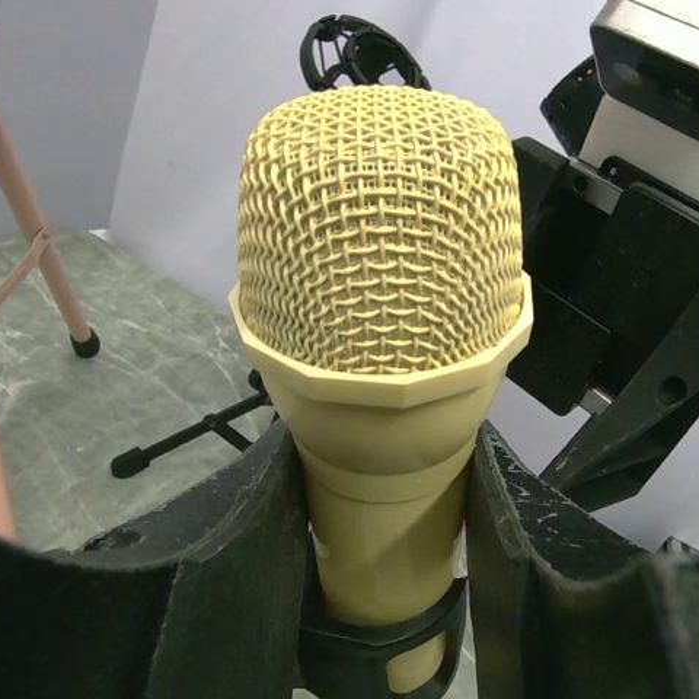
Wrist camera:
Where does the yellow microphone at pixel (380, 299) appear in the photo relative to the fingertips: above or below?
The yellow microphone at pixel (380, 299) appears above the fingertips in the photo.
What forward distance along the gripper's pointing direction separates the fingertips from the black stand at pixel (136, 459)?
That'd be 122 millimeters.
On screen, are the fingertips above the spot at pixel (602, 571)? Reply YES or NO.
YES.
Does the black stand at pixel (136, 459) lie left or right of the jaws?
Left, no doubt.
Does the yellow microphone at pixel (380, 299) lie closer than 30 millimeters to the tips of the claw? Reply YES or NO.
NO
